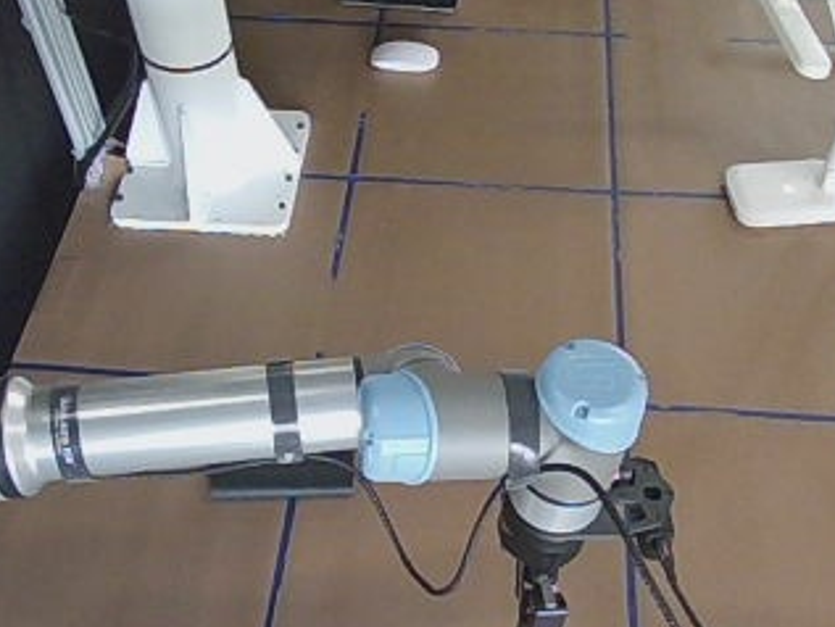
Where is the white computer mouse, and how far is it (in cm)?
(404, 56), 163.0 cm
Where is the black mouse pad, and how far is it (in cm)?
(277, 478), 115.1 cm
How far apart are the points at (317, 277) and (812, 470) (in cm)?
70.0
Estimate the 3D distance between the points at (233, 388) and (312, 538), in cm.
40.5
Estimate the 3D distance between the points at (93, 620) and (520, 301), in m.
0.680
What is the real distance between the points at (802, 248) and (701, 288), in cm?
17.4
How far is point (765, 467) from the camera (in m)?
1.187
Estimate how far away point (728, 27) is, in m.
1.708
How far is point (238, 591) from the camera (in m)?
1.089
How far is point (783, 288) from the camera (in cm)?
135.6
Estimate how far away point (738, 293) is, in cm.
135.1
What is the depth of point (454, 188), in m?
1.468
